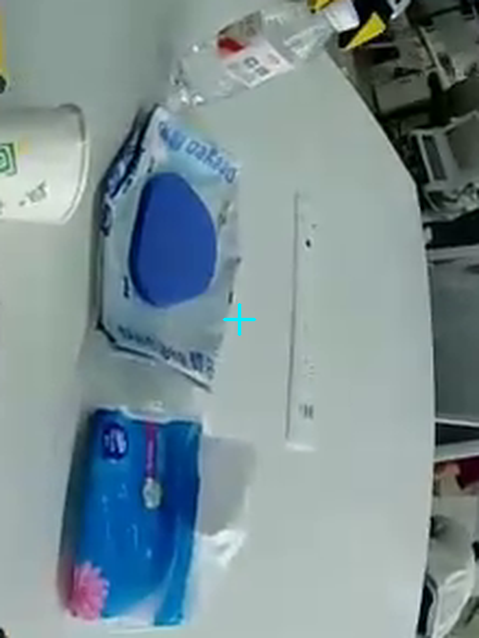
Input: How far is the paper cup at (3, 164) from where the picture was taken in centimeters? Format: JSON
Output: {"result_cm": 19.5}
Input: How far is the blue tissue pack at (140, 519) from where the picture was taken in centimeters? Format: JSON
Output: {"result_cm": 25.9}
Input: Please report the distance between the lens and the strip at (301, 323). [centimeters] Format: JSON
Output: {"result_cm": 51.5}
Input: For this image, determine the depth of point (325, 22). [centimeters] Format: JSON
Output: {"result_cm": 29.5}
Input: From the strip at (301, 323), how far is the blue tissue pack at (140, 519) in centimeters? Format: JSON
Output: {"result_cm": 31.1}
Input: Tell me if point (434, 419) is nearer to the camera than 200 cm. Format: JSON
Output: {"result": true}
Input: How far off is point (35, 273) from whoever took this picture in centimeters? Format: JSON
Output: {"result_cm": 26.4}
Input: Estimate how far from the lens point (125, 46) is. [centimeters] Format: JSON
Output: {"result_cm": 35.8}
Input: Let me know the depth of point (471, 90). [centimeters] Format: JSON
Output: {"result_cm": 295.5}
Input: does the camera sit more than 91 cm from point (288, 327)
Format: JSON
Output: {"result": false}
